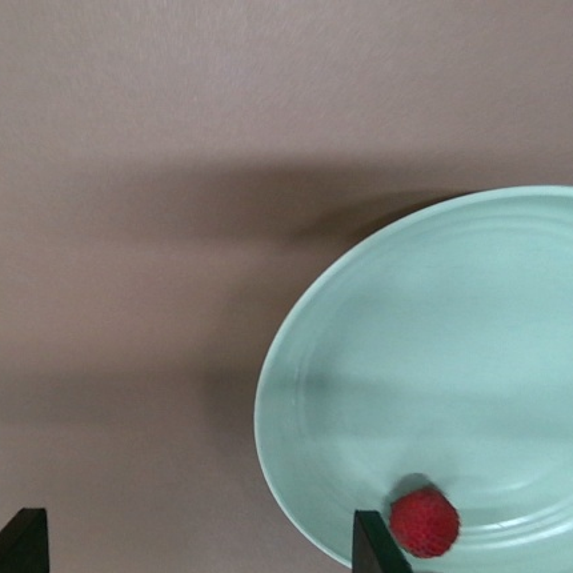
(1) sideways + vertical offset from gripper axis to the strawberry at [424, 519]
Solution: The alignment correction needed for the strawberry at [424, 519] in gripper coordinates is 98 mm right and 34 mm down.
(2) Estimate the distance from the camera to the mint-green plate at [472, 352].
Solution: Looking through the camera, the mint-green plate at [472, 352] is about 223 mm away.
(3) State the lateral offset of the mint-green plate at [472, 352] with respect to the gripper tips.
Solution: The TCP must translate sideways to align with the mint-green plate at [472, 352], by 113 mm right.
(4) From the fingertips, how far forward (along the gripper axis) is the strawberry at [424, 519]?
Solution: The axial distance from the jaws to the strawberry at [424, 519] is 72 mm.
